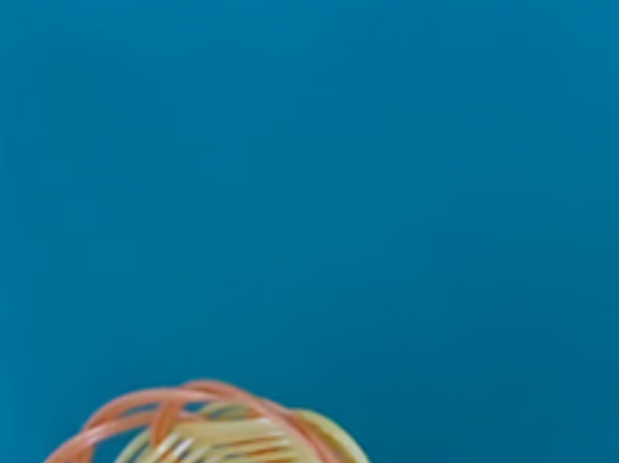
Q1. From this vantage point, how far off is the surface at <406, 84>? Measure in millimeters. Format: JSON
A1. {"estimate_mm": 358}

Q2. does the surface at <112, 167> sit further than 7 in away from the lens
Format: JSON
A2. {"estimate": true}

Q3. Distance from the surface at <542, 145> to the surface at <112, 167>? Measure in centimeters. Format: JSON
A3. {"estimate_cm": 12.6}

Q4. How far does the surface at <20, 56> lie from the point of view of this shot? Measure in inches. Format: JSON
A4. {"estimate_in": 15.2}

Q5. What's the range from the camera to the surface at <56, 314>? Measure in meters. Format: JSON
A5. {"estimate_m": 0.385}

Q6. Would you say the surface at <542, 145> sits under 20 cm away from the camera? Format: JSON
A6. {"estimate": false}

